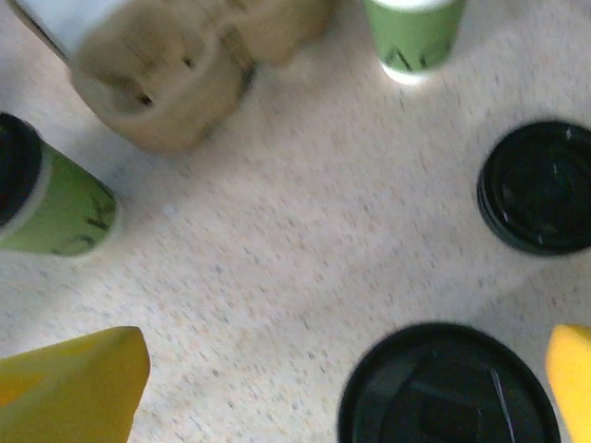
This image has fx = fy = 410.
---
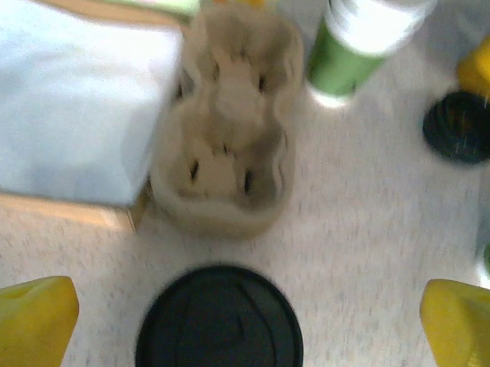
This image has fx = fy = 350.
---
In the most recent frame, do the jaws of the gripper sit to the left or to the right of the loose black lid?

left

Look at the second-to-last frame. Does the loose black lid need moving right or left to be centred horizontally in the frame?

left

